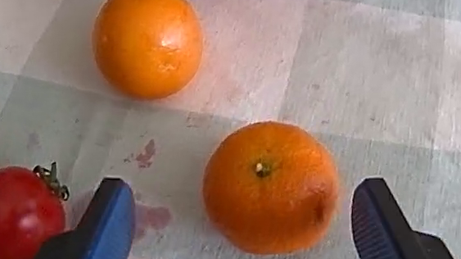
(1) Let me know whether the orange near (271, 179) exceeds 1.5 cm in width. Yes or no?
Solution: Yes.
(2) How far away from the viewer does the red tomato near (16, 211) sit? In centimeters, please. Roughly is fine.
Solution: 13
